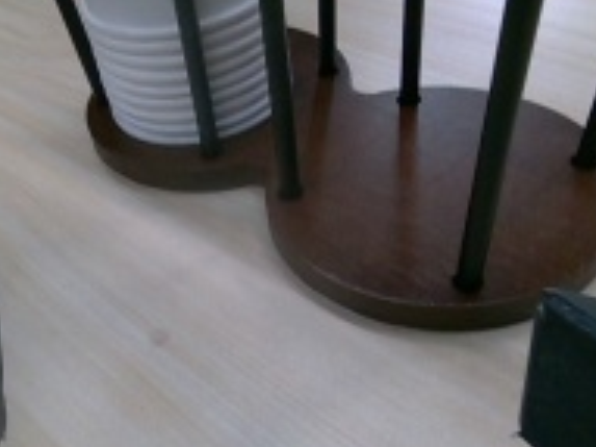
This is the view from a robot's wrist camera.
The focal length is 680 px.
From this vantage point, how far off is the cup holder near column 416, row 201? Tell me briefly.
Roughly 0.217 meters from the viewpoint.
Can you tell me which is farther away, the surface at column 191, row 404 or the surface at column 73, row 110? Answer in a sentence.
The surface at column 73, row 110 is deeper.
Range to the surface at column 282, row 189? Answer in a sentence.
That's 0.220 meters.
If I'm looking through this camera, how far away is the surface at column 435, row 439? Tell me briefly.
Roughly 0.168 meters.
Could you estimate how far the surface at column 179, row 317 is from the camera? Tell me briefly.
Somewhere near 0.202 meters.
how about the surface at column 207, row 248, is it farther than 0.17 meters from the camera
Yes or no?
yes
